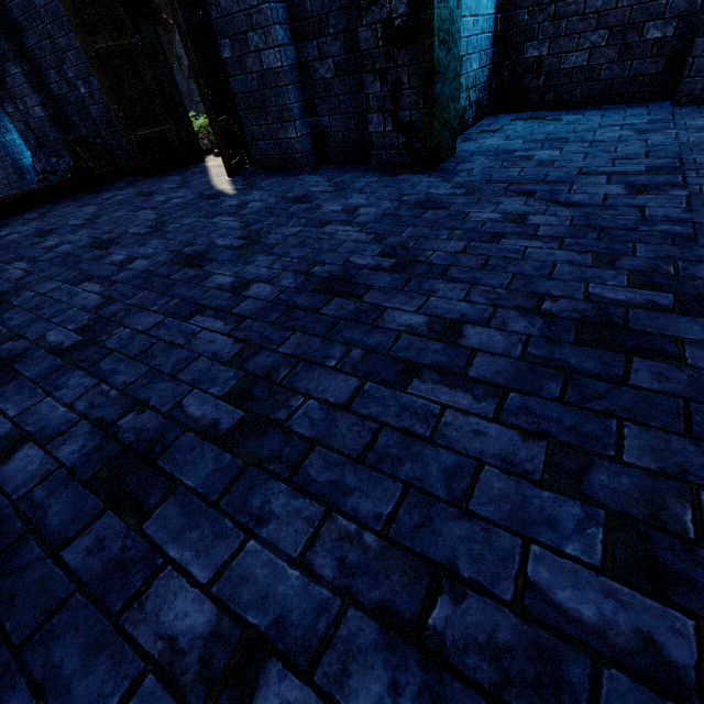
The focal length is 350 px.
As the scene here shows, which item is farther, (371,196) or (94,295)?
(371,196)

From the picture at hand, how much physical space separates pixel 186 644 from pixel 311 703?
37 centimetres

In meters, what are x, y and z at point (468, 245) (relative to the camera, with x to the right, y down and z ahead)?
(0.81, -0.74, 2.45)

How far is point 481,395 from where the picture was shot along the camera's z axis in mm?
1421

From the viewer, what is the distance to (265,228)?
3.37 metres

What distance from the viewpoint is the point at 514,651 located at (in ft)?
2.70

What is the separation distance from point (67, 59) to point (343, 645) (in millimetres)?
9181

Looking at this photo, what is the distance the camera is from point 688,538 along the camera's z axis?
3.10 feet

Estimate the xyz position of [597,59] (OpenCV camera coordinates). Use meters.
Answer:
(3.56, -4.23, 5.10)

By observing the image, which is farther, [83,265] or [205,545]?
[83,265]

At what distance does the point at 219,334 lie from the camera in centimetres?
205

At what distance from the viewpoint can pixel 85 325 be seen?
2.39m

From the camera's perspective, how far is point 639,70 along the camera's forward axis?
16.3 feet

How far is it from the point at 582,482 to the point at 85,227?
559 centimetres

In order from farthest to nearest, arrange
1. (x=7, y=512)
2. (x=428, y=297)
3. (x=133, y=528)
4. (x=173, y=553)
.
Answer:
(x=428, y=297) → (x=7, y=512) → (x=133, y=528) → (x=173, y=553)

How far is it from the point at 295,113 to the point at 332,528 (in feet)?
16.6

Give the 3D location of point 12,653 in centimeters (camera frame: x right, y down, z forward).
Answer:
(-94, 83, 97)

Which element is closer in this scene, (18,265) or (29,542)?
(29,542)

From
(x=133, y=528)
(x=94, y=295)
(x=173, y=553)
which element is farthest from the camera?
(x=94, y=295)

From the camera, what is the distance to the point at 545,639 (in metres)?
0.83

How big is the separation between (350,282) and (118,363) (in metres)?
1.44

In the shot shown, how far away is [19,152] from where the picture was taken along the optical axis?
39.3 ft

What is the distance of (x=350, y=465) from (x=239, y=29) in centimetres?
537
